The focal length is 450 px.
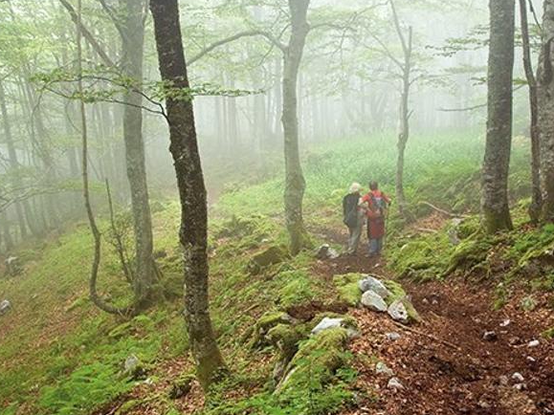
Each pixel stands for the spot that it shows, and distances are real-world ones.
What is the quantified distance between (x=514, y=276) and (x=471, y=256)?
126cm

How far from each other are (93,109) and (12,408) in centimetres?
2319

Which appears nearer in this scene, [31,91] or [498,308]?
[498,308]

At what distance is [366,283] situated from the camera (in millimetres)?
7343

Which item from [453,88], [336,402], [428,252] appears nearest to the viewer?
[336,402]

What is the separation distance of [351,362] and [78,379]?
5.53 m

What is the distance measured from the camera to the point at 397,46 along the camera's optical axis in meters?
32.0

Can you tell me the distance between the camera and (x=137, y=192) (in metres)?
11.4

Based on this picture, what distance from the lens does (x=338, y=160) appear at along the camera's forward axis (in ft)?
89.2

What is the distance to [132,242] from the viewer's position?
16.3 meters

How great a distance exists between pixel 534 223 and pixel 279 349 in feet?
19.7

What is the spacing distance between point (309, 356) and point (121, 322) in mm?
7326

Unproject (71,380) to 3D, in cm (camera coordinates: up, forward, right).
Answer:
(-306, 806, -364)

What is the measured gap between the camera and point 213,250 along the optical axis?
15.2 metres

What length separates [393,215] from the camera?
16086 mm

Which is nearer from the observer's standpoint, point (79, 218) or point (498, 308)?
point (498, 308)

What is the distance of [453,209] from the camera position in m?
14.7

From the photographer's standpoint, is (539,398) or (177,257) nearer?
(539,398)

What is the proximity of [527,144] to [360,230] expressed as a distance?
13.9 metres

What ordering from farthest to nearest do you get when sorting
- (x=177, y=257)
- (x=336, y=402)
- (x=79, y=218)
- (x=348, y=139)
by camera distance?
(x=348, y=139) → (x=79, y=218) → (x=177, y=257) → (x=336, y=402)

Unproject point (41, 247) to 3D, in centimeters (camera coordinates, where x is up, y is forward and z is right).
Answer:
(-192, 2207, -1138)

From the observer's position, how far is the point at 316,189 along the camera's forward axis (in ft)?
71.9

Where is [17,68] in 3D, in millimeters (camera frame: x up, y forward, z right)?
(5488, 18053, -10211)
